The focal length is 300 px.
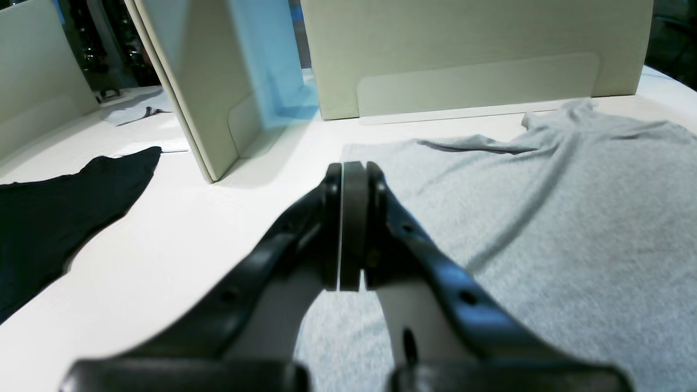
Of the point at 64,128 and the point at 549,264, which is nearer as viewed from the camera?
the point at 549,264

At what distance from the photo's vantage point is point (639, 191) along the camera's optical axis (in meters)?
0.40

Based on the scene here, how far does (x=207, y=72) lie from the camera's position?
0.59 meters

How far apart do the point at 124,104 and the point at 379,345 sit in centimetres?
169.7

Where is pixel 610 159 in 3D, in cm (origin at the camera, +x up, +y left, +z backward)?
(6.5, -41.5, -47.3)

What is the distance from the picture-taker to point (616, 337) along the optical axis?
0.26 metres

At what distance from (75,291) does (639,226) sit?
0.75m

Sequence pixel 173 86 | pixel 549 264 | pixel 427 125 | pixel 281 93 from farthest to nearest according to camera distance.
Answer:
pixel 281 93
pixel 427 125
pixel 173 86
pixel 549 264

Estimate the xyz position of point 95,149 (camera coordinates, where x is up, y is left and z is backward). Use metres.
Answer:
(0.156, 0.813, -0.920)

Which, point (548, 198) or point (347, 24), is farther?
point (347, 24)

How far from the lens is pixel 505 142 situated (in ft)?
1.90

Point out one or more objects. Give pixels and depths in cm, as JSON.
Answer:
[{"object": "black cloth", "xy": [54, 217], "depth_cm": 58.0}, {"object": "flat shirt", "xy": [544, 217], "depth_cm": 39.0}]

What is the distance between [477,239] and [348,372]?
8.71 inches

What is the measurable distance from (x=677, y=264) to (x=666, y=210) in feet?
0.33

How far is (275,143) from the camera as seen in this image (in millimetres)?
747

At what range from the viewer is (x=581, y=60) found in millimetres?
663

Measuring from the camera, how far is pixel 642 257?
12.57 inches

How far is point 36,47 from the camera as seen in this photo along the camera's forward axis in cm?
112.2
